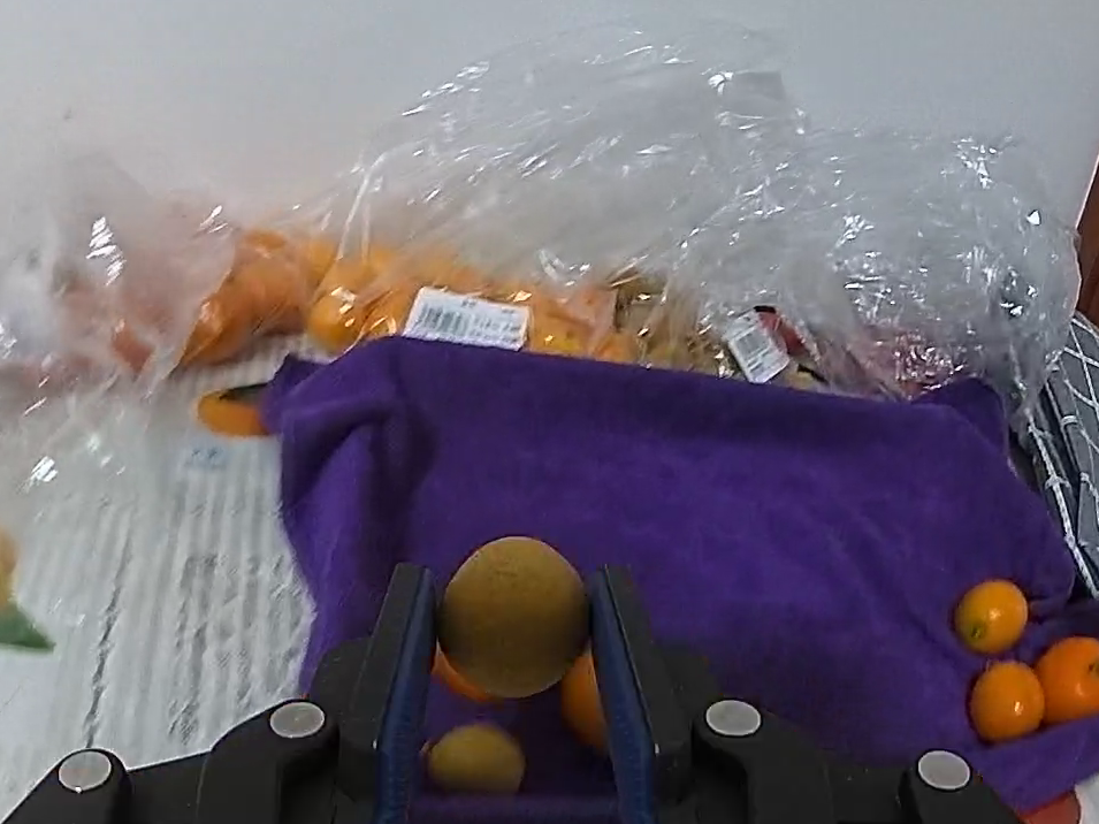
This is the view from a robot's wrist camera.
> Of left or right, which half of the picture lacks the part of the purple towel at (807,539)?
left
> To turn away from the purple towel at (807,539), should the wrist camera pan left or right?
left
